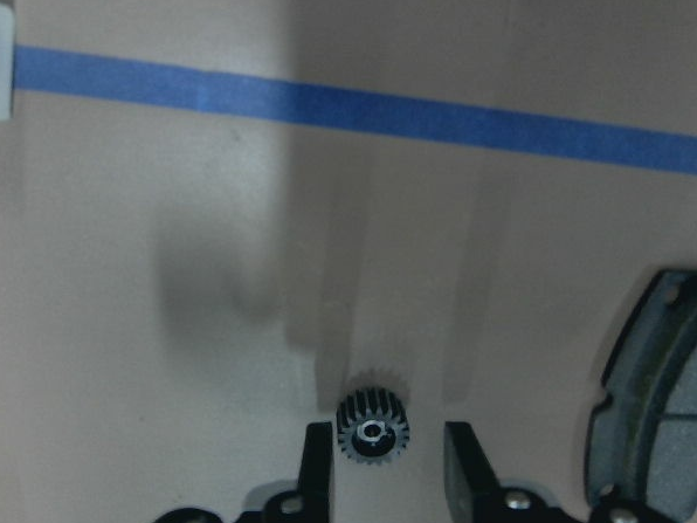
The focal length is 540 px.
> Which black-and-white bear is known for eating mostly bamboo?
The giant panda
> How much distance separates the camera from the spot at (249, 433) in centimetres?
17.1 centimetres
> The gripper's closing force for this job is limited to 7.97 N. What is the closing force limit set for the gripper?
7.97 N
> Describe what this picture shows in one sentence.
A robot gripper's black fingers are positioned around a small dark metal gear on a plain greyish surface, with a strip of blue tape across the top and a curved dark part at the right edge.
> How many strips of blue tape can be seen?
One strip
> Farther one, the bearing gear at (372, 428) or the spot at (565, 458)?
The bearing gear at (372, 428)
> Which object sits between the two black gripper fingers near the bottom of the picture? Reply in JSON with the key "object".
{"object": "gear"}
